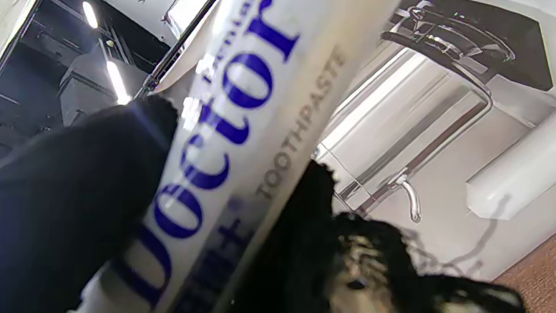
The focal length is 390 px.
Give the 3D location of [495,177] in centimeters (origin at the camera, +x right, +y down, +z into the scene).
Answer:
(25.5, 2.5, 48.0)

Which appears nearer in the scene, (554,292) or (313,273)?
(313,273)

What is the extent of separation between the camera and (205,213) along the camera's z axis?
0.087 m

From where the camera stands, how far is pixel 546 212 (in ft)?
1.531

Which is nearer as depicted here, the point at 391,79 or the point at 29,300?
the point at 29,300

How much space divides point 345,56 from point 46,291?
0.261 ft

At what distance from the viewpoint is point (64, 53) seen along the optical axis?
4479 mm

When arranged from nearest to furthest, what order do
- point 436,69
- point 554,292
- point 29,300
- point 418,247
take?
point 29,300 < point 554,292 < point 418,247 < point 436,69

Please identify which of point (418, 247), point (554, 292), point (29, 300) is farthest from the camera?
point (418, 247)

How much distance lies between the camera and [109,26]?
5.069 meters

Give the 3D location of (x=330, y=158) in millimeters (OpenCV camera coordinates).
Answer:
(86, 4, 660)

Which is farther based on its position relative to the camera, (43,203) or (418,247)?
(418,247)

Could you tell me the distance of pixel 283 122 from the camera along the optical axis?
88 millimetres

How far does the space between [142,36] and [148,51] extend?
273 mm

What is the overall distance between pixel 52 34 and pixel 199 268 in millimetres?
5401

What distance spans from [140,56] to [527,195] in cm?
525.4

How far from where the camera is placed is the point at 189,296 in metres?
0.091

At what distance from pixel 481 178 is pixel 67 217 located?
0.503 meters

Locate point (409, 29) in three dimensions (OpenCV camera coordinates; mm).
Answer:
(218, -210, 678)

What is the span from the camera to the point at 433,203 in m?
0.529

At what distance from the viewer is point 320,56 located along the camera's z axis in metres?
0.086

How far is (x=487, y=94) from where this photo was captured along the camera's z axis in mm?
552

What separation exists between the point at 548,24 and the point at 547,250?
0.948 ft
